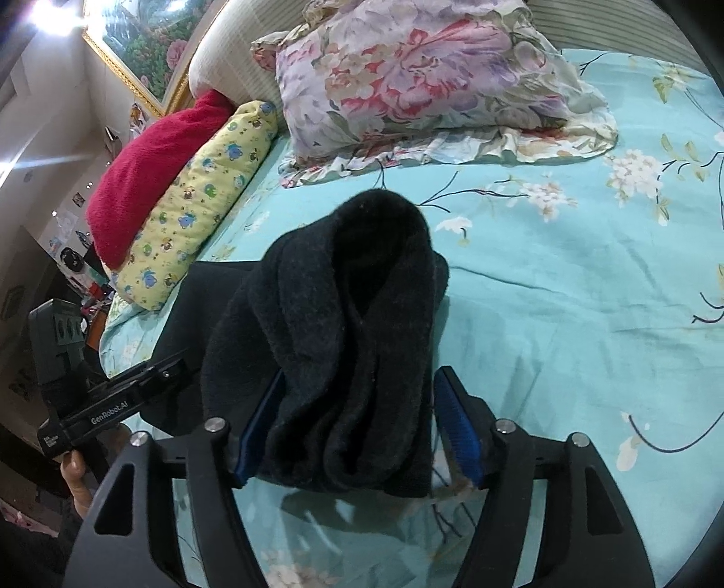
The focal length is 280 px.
Is point (304, 520) in front of point (267, 291), as seen from the camera? -> No
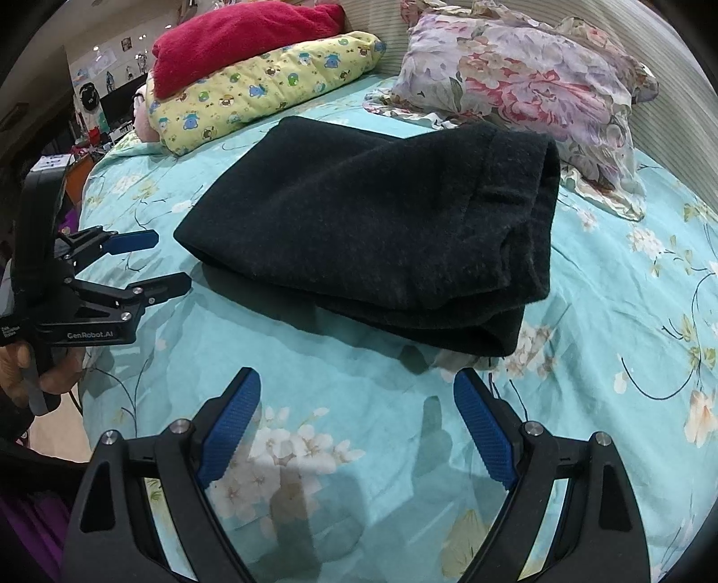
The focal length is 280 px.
Is point (299, 353) in front of point (439, 268), as seen from the camera? -> No
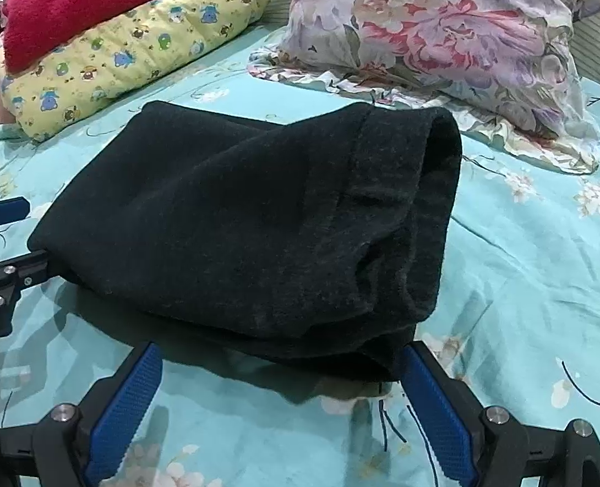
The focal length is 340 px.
Is point (534, 206) in front of point (191, 82), as seen from the camera? -> Yes
